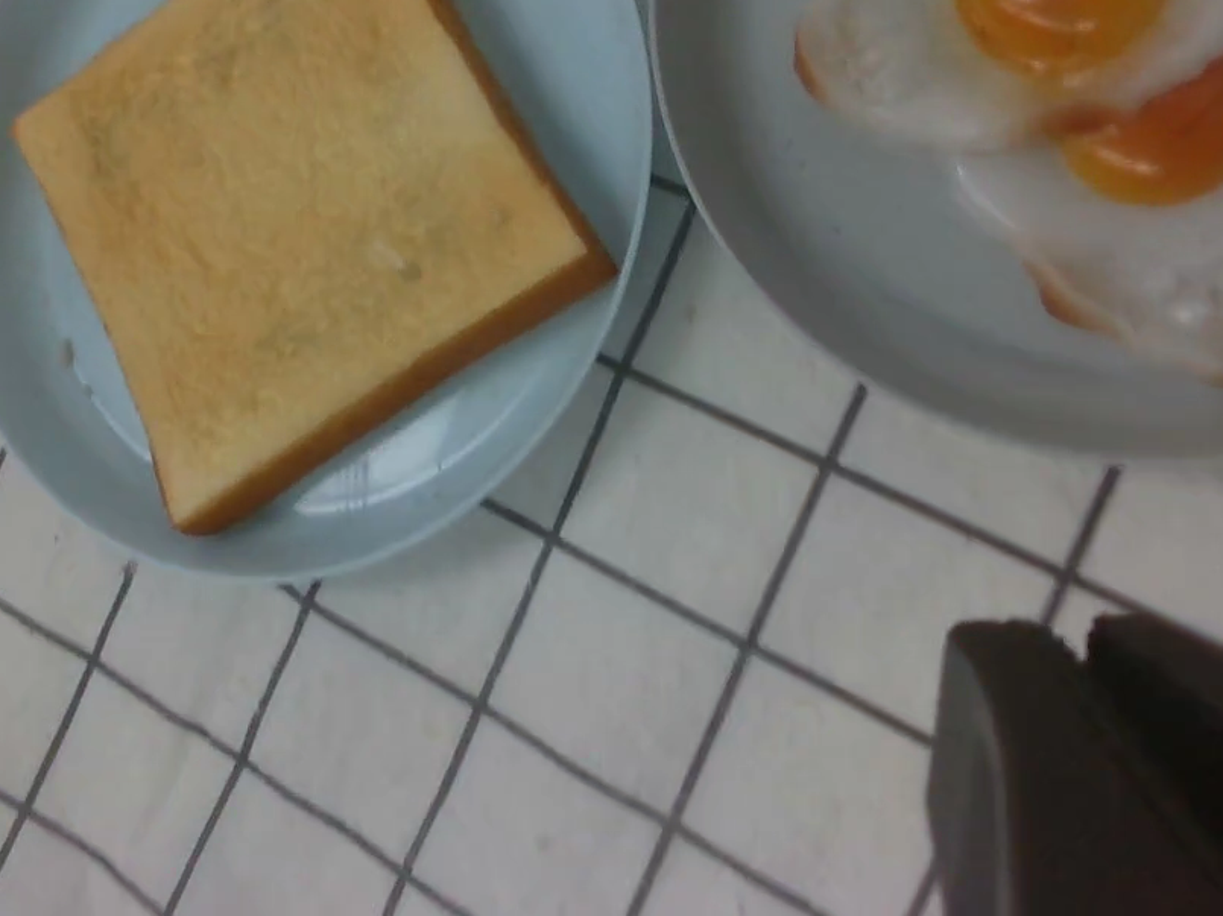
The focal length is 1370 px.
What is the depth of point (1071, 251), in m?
0.263
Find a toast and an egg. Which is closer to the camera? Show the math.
Toast: at (328, 234), depth ≈ 30.9 cm
Egg: at (1185, 219), depth ≈ 25.6 cm
Compare the depths: 25.6 < 30.9
Answer: egg
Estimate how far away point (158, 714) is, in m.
0.336
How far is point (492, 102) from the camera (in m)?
0.299
